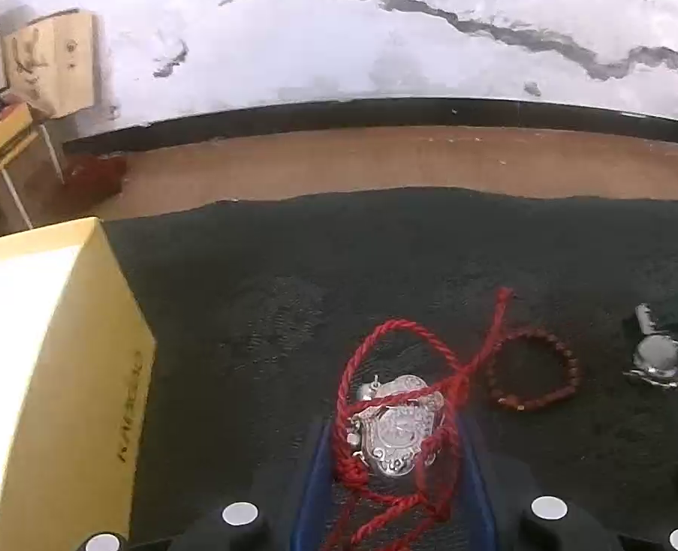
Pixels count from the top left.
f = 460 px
Q1. For this image, determine the depth of the yellow box at <70, 423>. No need to be exact.
A1. It's 176 millimeters away.

Q2. Seen from the camera, which is farther off, the silver pendant at <402, 435> or the point at <76, 464>?
A2. The more distant is the point at <76, 464>.

Q3. How much distance separates the camera from the watch at <664, 352>? No need to be exact.
A3. 243 millimeters, roughly.

Q4. depth of the point at <320, 13>
No need to be exact.
A4. Close to 1270 millimeters.

Q5. How far off is the point at <624, 505> from whoever took this picture? No need to be exact.
A5. Its depth is about 193 millimeters.

Q6. How far away from the viewer does the point at <589, 124> sit? No need to be exact.
A6. The depth is 1477 millimeters.

Q7. Which one is closer up, the point at <339, 109> or the point at <613, 383>?
A7. The point at <613, 383> is the nearer one.

Q8. Depth of the point at <362, 0> from the viewer? No need to be exact.
A8. That's 1241 millimeters.

